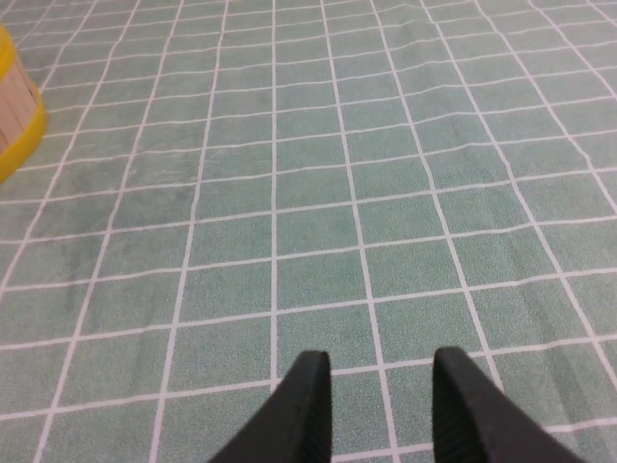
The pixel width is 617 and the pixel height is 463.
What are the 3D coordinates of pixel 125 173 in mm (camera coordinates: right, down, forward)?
(-120, -38, 396)

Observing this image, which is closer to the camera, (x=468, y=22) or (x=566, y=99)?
(x=566, y=99)

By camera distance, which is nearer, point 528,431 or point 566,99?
point 528,431

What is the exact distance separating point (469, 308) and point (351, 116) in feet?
0.634

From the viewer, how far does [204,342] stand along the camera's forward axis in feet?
0.920

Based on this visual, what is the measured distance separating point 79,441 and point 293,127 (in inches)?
9.64

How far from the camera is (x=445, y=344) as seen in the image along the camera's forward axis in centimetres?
25.9

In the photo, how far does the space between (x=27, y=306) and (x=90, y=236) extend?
2.14 inches

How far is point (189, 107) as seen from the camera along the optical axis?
0.456 m

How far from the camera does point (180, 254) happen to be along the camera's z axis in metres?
0.330

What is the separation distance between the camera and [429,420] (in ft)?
0.765

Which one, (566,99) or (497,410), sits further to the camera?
(566,99)

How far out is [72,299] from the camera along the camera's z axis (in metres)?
0.314

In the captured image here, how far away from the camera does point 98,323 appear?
0.299 metres

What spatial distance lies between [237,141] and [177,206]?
0.073 m

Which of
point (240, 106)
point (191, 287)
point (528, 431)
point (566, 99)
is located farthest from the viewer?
point (240, 106)

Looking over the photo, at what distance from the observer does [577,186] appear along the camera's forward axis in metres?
0.328

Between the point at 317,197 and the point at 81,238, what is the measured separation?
139 millimetres

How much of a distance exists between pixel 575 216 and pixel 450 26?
264 millimetres

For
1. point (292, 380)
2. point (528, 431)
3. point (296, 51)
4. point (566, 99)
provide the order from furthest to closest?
point (296, 51) → point (566, 99) → point (292, 380) → point (528, 431)

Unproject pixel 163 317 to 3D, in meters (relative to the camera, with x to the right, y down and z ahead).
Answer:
(-0.072, 0.043, 0.296)

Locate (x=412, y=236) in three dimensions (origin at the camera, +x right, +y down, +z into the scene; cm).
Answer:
(5.7, 0.3, 31.5)

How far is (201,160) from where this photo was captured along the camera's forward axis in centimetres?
39.7
